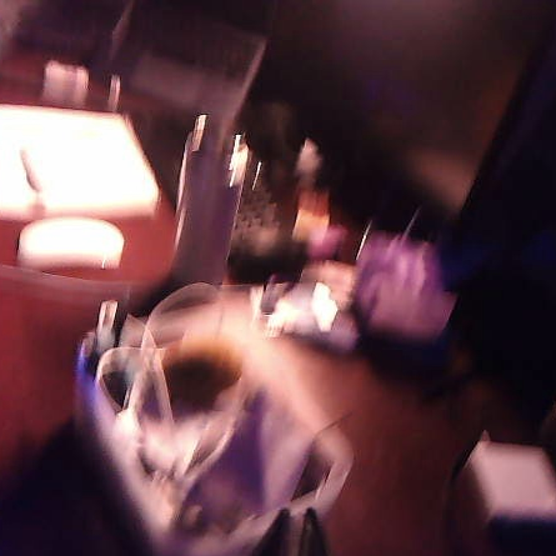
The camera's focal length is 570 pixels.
<question>Forward distance along the gripper's axis, fingertips to the kiwi seen at (199, 370)? Answer in cm.</question>
<answer>To be level with the kiwi seen at (199, 370), the gripper must still advance 30.5 centimetres.</answer>
<question>What's the distance from my viewpoint to the box seen at (325, 470)? Answer in cm.</question>
<answer>The box seen at (325, 470) is at a depth of 43.7 centimetres.</answer>
<question>to reach the kiwi seen at (199, 370) do the jaws go right?</question>
<answer>No.</answer>
